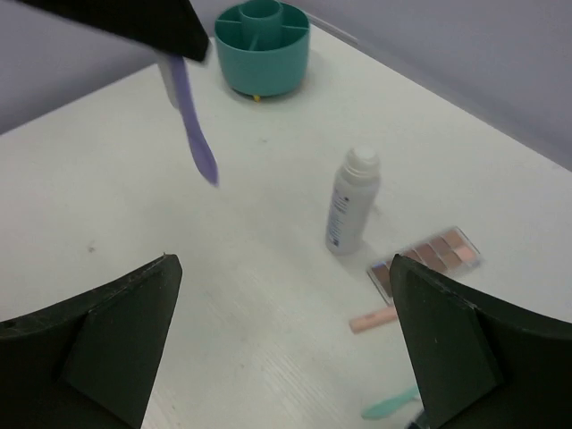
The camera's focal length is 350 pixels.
(1) If a plan requires the pinkish-brown palette to be right of the gripper in the camera view, is that requirement met?
Solution: yes
(2) If the camera were pointing due south, would the white bottle @ x=356, y=183 be east or west of the pinkish-brown palette?
Solution: east
(3) If the picture were flipped upside down, would the pinkish-brown palette be below the white bottle @ x=356, y=183?
Solution: no
